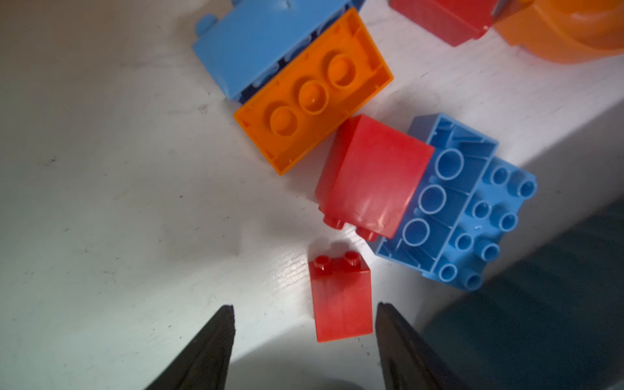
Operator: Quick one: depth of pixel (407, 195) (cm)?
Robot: Pixel (407, 195) sits about 9.0 centimetres away.
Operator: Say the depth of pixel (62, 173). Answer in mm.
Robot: It's about 105 millimetres away.
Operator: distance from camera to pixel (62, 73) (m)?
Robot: That's 0.095 metres.
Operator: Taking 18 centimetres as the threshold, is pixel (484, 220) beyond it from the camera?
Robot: No.
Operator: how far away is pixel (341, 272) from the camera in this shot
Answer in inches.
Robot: It's roughly 4.5 inches from the lens.
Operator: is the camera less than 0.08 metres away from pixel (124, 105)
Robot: No.
